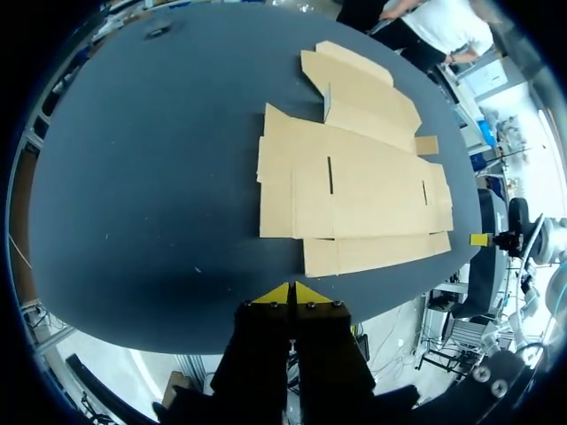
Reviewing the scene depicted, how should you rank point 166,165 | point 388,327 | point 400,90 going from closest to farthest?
1. point 166,165
2. point 400,90
3. point 388,327

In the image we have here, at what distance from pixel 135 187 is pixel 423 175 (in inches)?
16.33

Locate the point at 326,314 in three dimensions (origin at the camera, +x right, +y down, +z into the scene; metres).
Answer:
(0.015, 0.041, 0.071)

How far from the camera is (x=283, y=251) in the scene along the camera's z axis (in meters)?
0.17

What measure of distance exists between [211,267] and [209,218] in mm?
45

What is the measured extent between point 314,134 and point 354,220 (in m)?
0.11

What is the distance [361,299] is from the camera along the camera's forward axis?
19.7cm

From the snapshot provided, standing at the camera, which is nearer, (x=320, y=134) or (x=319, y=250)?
(x=319, y=250)

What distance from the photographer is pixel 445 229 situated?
26.9cm

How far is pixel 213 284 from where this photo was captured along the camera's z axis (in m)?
0.15

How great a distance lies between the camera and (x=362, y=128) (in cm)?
22.8

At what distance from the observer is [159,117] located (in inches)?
5.72

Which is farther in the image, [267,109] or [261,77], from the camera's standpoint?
[261,77]

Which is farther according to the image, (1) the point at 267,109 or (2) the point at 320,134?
(2) the point at 320,134

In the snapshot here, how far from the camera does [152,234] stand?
0.448ft

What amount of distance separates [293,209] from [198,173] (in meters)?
0.10

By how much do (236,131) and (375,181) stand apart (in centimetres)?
17.7

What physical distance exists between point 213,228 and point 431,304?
5.796ft

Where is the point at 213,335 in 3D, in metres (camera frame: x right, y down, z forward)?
(-0.075, 0.112, 0.143)

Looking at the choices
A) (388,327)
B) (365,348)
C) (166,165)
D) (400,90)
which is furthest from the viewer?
(388,327)

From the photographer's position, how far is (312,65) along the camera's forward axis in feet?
0.69

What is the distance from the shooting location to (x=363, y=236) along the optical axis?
20.6 centimetres

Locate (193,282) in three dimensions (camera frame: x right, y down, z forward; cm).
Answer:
(-8.9, 5.8, 14.5)
